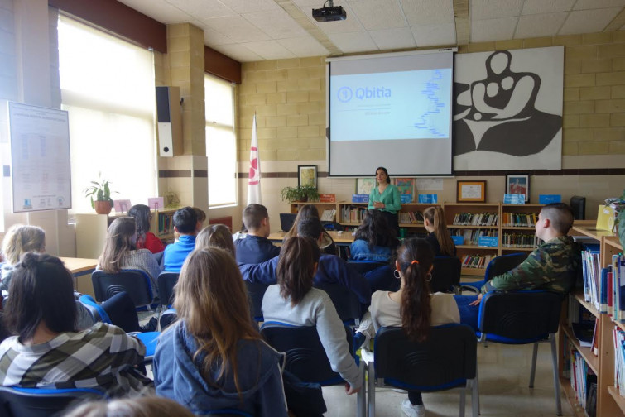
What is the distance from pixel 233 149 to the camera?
8.05 m

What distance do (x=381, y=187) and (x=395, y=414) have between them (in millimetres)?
3840

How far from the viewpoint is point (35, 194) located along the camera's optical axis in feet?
13.9

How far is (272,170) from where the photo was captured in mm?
8000

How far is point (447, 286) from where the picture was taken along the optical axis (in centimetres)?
377

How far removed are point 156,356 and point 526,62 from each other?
21.8ft

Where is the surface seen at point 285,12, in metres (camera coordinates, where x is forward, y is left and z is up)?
(5.64, 0.33, 2.35)

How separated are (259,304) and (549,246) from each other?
180cm

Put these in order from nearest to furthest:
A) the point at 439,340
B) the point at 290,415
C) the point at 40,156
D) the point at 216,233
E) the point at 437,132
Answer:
the point at 290,415 → the point at 439,340 → the point at 216,233 → the point at 40,156 → the point at 437,132

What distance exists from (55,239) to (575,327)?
4466 mm

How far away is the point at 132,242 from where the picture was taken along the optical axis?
3.35 m

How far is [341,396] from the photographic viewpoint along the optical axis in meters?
3.01

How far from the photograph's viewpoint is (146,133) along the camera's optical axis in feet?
19.8

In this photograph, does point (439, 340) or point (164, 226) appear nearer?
point (439, 340)

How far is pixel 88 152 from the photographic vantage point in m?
5.07

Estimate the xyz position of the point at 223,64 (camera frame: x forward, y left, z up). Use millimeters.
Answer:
(7453, 1422, 2284)

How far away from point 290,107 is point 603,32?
4558 millimetres

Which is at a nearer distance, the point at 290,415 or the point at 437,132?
the point at 290,415

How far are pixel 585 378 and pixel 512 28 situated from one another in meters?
4.94

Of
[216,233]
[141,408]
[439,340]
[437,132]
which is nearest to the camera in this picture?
[141,408]

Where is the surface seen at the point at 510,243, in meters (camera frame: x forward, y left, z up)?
(6.55, -2.76, -0.49)

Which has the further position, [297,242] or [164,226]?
[164,226]

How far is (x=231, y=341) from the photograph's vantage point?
1.38 metres
